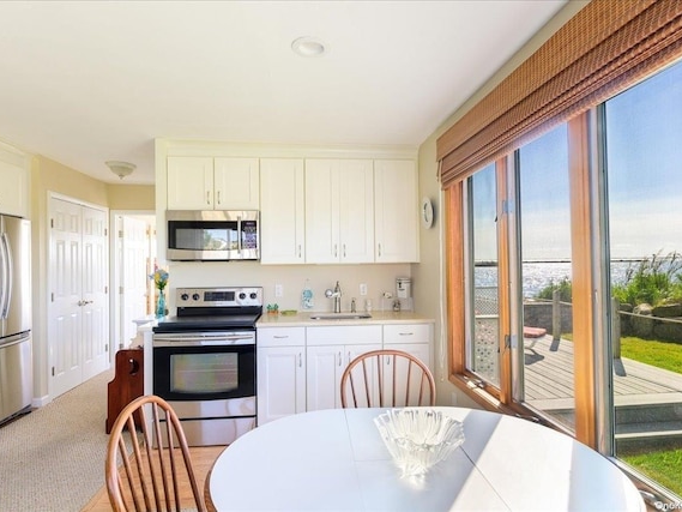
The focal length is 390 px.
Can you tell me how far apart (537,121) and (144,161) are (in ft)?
11.8

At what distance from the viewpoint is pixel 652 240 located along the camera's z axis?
1305mm

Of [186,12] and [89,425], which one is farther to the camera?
[89,425]

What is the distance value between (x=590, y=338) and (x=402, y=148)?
93.0 inches

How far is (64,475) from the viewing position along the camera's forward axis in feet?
8.29

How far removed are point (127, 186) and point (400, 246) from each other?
3738 millimetres

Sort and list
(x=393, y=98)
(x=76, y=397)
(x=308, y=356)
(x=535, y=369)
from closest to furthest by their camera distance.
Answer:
1. (x=535, y=369)
2. (x=393, y=98)
3. (x=308, y=356)
4. (x=76, y=397)

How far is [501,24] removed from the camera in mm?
1696

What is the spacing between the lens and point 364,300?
145 inches

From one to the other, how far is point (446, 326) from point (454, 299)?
26cm

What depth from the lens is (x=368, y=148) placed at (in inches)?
136

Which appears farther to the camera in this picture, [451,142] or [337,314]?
[337,314]

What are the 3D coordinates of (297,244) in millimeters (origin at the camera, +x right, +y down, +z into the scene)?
(-371, -103, 3365)

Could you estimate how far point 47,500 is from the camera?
226 centimetres

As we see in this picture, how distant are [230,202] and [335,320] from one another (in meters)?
1.32

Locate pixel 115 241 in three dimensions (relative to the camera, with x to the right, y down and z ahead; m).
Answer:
(-2.91, -0.19, 5.05)

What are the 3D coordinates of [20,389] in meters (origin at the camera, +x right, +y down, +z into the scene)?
(-2.81, 1.17, 3.42)

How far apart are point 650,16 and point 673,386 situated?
3.66ft

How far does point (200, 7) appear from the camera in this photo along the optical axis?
5.19 feet

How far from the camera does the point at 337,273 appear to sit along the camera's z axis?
3.68 metres

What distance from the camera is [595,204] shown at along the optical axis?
1.53 m

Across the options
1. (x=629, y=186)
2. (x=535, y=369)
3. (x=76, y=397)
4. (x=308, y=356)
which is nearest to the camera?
(x=629, y=186)

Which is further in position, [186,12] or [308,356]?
[308,356]
